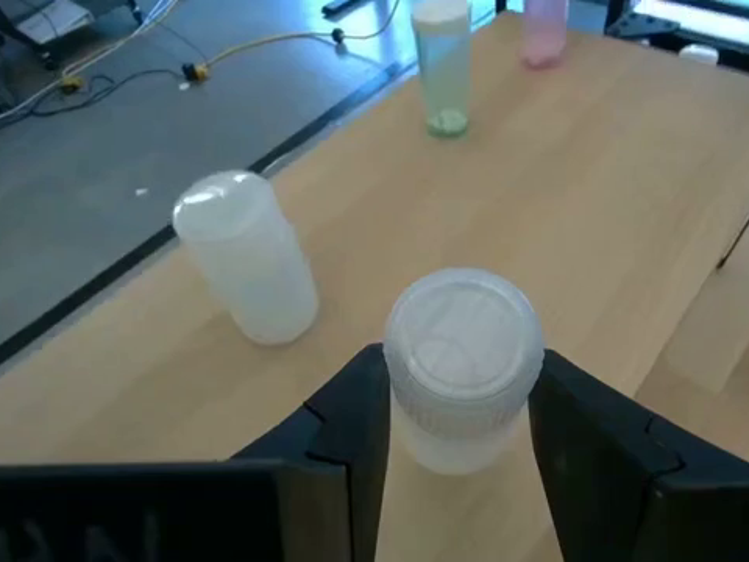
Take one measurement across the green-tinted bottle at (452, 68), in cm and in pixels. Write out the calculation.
Actual size ≈ 2.4 cm
Opposite edges: (420, 68), (470, 68)
Size in the image = 470 - 420 = 50 px
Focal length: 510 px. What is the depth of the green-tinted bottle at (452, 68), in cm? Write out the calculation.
Depth = focal length · actual size / size in the image = 510 · 2.4 / 50 = 24.5 cm
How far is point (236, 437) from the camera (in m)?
0.175
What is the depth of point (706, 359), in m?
0.334
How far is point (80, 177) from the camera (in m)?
1.878
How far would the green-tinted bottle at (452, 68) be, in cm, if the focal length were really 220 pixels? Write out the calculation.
Depth = focal length · actual size / size in the image = 220 · 2.4 / 50 = 10.6 cm
